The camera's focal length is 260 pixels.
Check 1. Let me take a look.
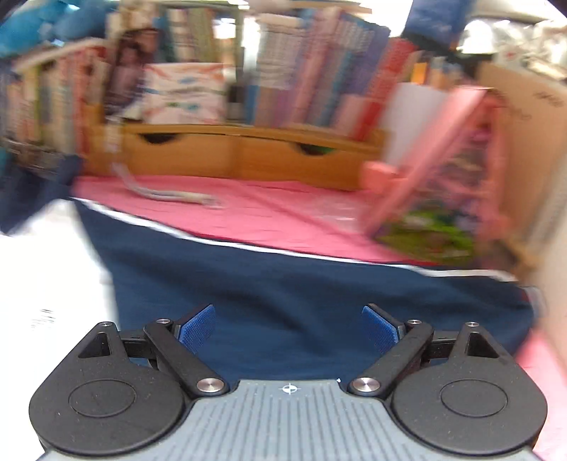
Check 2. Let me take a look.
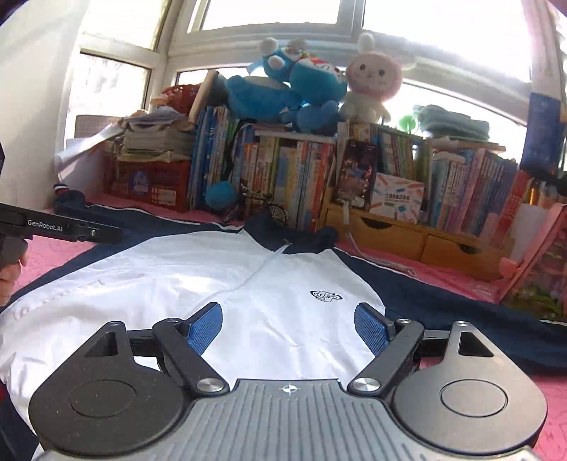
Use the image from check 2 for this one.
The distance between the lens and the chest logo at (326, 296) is 14.4 in.
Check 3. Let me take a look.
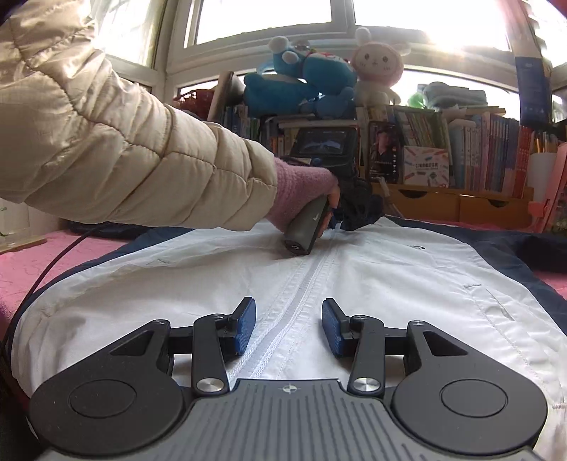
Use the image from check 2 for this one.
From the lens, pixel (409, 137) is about 22.4 in away.
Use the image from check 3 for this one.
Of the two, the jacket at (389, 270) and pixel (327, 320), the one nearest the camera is pixel (327, 320).
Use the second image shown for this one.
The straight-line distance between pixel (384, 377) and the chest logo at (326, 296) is 12.3 in.
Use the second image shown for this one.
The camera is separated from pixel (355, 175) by 23.7 in.
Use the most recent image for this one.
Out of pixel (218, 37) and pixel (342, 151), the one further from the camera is pixel (218, 37).
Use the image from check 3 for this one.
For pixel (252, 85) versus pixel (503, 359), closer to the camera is pixel (503, 359).
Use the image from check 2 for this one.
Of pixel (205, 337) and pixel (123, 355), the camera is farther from pixel (205, 337).
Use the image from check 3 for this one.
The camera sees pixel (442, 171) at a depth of 21.3 in.
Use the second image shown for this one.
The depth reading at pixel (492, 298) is 17.1 in.
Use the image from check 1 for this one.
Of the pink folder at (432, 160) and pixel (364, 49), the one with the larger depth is pixel (364, 49).
